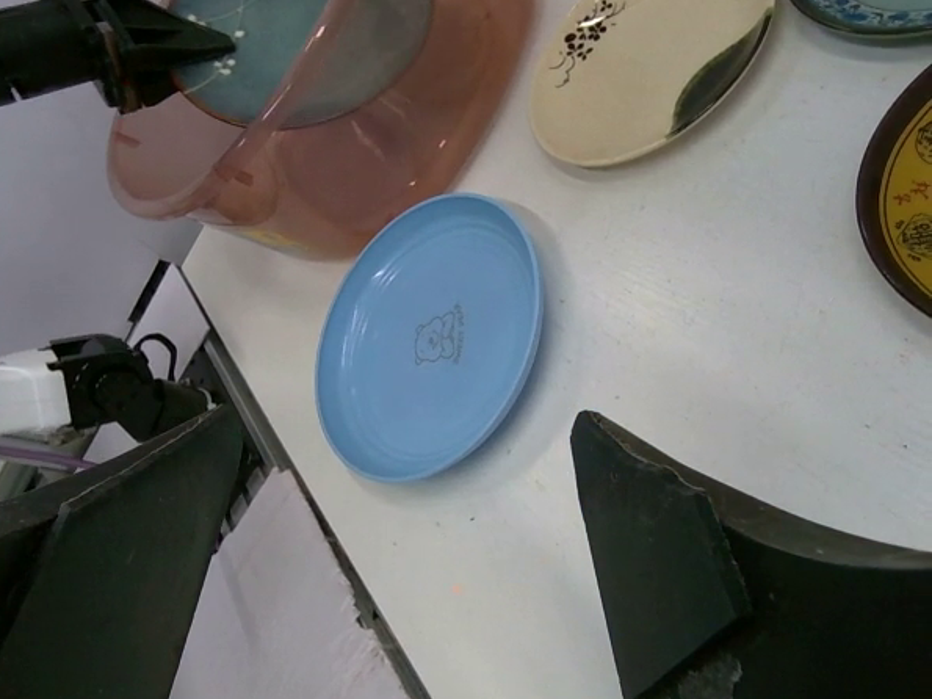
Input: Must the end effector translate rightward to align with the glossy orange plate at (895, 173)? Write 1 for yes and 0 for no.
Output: 1
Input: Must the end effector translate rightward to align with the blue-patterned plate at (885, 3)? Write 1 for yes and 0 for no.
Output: 1
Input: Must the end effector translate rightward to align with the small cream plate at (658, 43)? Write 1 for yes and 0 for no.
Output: 1
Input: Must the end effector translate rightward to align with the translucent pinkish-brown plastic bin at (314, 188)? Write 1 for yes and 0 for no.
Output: 0
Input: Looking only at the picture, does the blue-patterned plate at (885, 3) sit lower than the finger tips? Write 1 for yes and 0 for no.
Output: 0
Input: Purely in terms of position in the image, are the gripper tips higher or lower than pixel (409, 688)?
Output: higher
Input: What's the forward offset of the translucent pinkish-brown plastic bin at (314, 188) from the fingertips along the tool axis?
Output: 29.2 centimeters
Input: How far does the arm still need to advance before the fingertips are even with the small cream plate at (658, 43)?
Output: 30.0 centimeters
